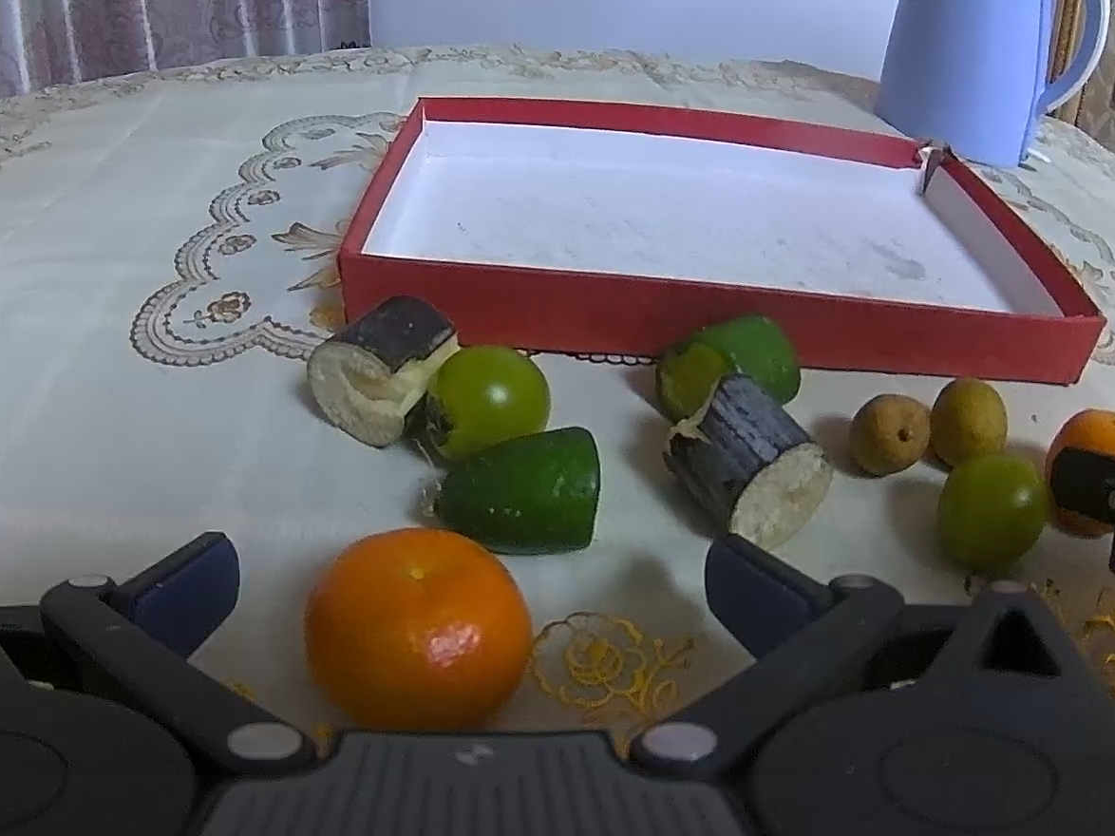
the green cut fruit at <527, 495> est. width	3.7 centimetres.
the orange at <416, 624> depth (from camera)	11.7 centimetres.
